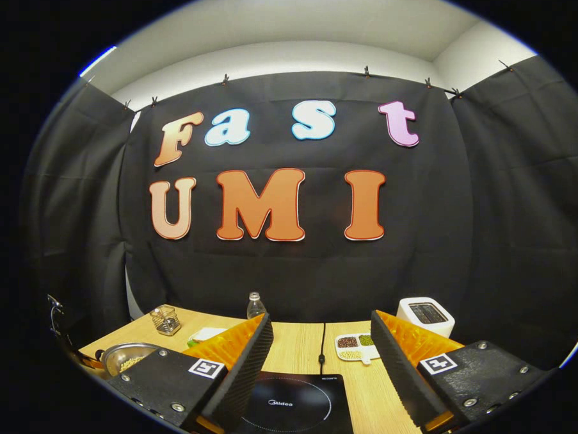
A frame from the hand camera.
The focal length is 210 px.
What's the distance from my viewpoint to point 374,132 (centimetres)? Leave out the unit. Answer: 73.5
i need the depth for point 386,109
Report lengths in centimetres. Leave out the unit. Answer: 73.5
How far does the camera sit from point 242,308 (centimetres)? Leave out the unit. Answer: 78.3
